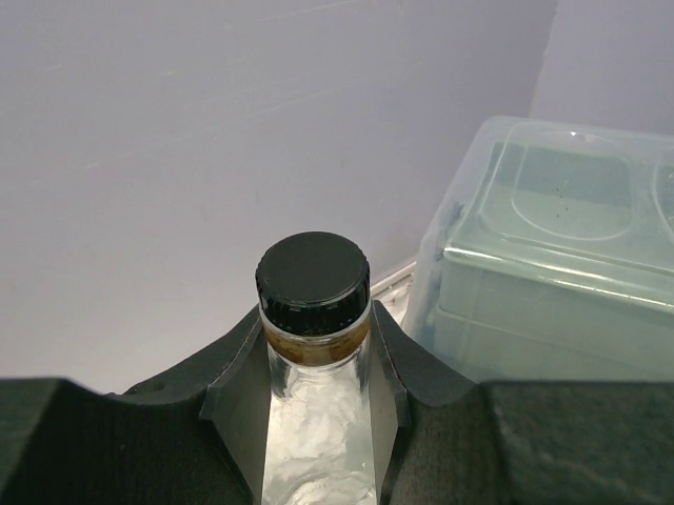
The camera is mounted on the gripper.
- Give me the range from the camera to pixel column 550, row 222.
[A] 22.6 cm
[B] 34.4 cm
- [A]
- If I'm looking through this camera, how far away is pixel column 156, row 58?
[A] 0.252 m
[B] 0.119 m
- [A]
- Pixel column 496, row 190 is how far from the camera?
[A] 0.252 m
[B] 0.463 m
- [A]
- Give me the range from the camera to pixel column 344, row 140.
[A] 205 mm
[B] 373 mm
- [B]
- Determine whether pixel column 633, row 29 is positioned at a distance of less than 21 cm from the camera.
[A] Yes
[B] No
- [B]
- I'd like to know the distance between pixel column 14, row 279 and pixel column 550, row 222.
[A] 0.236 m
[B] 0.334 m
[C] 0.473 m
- [B]
